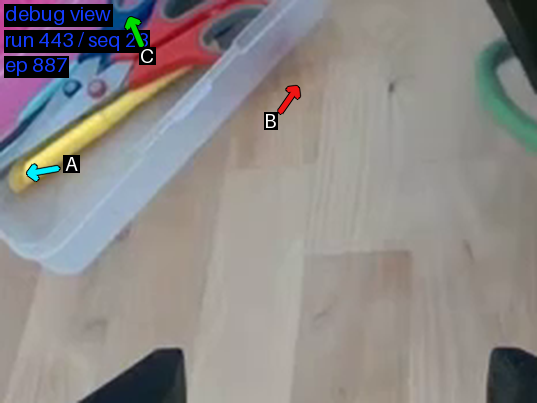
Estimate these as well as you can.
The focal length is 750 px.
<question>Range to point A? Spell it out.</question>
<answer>sixteen inches</answer>
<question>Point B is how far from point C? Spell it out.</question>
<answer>four inches</answer>
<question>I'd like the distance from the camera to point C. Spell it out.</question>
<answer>seventeen inches</answer>
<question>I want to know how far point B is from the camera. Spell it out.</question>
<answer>fifteen inches</answer>
